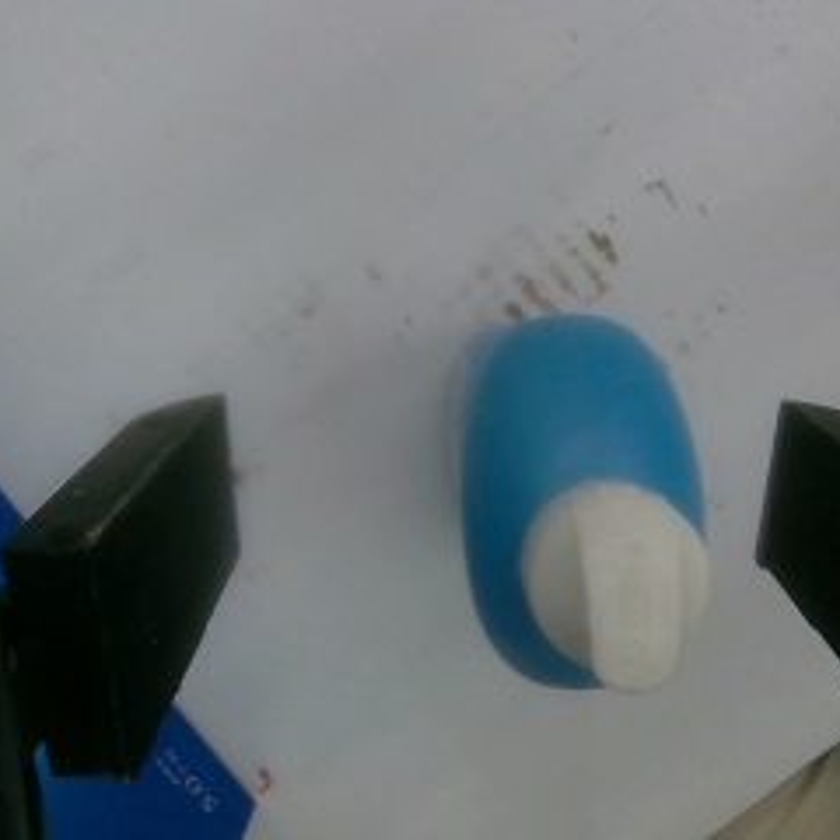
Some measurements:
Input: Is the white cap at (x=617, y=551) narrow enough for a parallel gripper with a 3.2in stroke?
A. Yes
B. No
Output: A
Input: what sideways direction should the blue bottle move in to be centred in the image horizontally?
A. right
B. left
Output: B
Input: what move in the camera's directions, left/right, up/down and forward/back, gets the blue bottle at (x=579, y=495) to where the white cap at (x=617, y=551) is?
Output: Right: 0.2in, then down: 0.3in, then back: 0.5in
